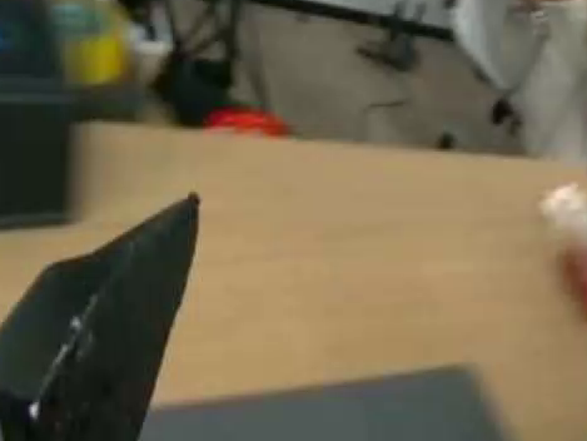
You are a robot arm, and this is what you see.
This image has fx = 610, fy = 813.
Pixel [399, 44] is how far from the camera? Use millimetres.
3123mm
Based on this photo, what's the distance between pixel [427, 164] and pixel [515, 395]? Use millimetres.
287mm
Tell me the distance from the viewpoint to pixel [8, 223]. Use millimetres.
502mm
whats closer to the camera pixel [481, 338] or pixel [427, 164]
pixel [481, 338]
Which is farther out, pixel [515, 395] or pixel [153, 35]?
pixel [153, 35]
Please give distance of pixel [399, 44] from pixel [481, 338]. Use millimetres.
2705mm
